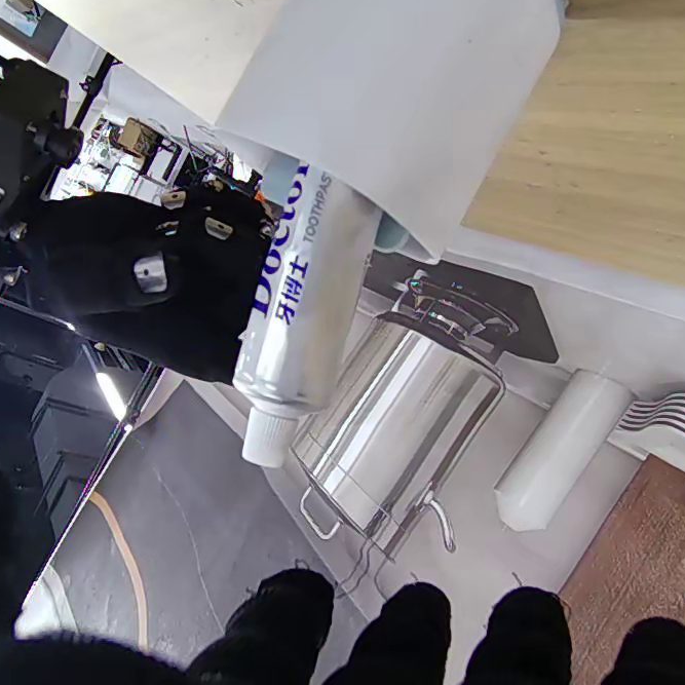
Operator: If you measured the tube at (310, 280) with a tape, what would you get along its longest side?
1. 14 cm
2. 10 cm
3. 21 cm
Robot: 2. 10 cm
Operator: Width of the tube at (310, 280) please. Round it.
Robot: 3 cm
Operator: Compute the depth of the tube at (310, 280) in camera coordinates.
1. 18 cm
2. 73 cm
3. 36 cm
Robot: 1. 18 cm
